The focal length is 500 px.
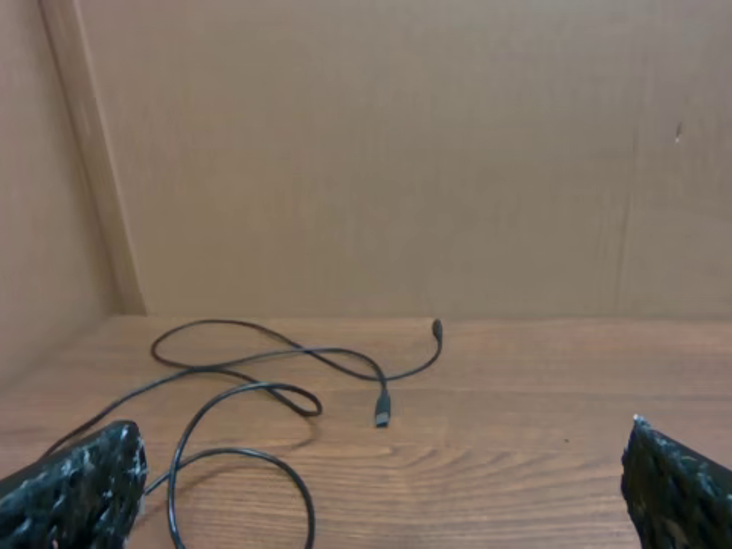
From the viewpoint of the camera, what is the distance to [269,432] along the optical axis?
47.6 cm

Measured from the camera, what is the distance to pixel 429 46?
0.55 m

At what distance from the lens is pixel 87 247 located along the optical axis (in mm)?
742

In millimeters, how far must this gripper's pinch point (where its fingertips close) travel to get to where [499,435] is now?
380

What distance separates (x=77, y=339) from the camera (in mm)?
713

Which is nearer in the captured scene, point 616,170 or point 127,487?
point 127,487

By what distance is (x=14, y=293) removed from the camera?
2.078ft

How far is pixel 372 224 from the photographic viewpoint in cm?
64.0

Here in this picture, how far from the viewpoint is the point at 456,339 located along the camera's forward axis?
1.980ft

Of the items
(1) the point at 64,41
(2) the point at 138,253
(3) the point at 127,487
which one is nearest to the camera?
(3) the point at 127,487

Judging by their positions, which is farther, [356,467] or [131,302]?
[131,302]

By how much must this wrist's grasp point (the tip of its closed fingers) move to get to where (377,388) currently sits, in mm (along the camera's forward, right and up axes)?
(433, 9, -87)

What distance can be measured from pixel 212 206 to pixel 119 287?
218 mm

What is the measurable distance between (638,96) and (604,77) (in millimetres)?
43

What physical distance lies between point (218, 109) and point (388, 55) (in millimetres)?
223

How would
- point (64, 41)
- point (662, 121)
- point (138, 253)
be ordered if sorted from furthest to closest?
point (138, 253), point (64, 41), point (662, 121)

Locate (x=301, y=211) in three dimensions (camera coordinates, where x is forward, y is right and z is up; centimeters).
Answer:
(65.5, -8.4, 8.3)

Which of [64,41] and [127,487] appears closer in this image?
[127,487]

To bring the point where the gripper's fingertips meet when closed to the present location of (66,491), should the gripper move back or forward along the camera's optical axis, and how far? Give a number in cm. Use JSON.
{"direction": "back", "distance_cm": 2.0}

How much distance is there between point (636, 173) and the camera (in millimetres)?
552

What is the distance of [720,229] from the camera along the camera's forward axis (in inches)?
21.82

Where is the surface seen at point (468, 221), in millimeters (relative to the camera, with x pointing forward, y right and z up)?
(612, 129, 65)

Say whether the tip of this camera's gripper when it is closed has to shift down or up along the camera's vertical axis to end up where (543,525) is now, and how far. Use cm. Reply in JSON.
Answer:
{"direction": "down", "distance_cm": 14.6}

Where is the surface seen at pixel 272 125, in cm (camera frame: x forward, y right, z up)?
(62.3, -11.6, 18.5)

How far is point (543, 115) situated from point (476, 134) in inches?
3.06

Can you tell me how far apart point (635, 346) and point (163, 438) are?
51.1cm

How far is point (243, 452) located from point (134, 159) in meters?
0.45
